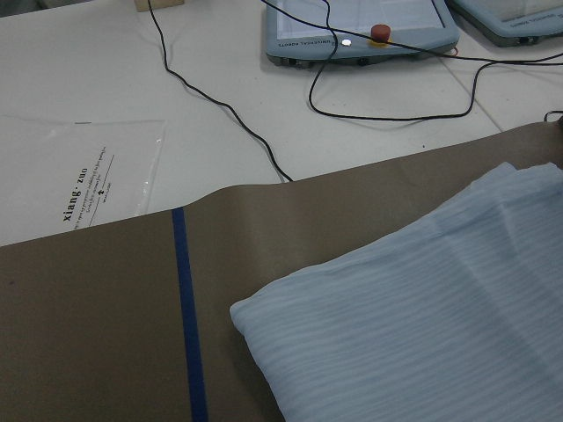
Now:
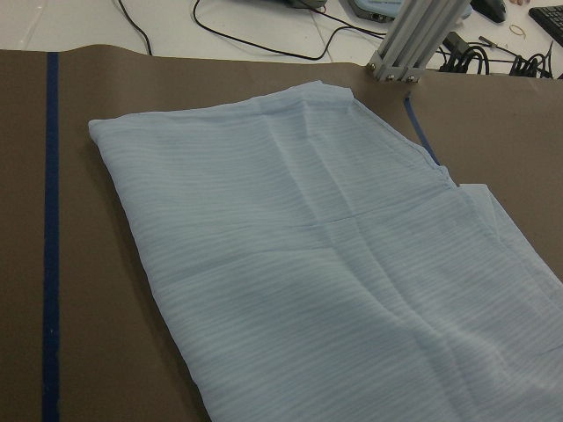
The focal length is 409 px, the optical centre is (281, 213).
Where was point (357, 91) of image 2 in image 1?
[560, 161]
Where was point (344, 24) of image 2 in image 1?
[485, 61]
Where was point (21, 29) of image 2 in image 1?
[144, 169]
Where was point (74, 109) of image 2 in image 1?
[209, 280]
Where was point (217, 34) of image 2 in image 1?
[340, 118]
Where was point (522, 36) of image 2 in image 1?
out of view
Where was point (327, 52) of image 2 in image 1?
[475, 101]
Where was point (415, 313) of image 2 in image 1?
out of view
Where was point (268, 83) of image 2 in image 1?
[433, 182]
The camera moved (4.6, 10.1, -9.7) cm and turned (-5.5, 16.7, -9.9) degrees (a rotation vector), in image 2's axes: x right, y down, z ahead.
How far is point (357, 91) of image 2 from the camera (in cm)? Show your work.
In image 1: (560, 161)
Lens distortion: small
With the camera's turn undone = (560, 161) rotated by (5.5, -16.7, 9.9) degrees = (420, 164)
Shift in y = 164 - 91 = 73 px
Pixels from centre = 164 - 213 = -49 px
Depth = (focal length * move down - pixels from centre * move ahead) / shift = (409 * 10.1 - (-49) * (-9.7)) / 73 = (4130.9 - 475.3) / 73 = 3655.6 / 73 = 50.1 cm
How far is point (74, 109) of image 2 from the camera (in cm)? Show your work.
In image 1: (209, 280)
Lens distortion: small
With the camera's turn undone = (209, 280) rotated by (5.5, -16.7, 9.9) degrees = (69, 219)
Shift in y = 219 - 109 = 110 px
Pixels from centre = 219 - 213 = 6 px
Depth = (focal length * move down - pixels from centre * move ahead) / shift = (409 * 10.1 - 6 * (-9.7)) / 110 = (4130.9 - (-58.2)) / 110 = 4189.1 / 110 = 38.1 cm
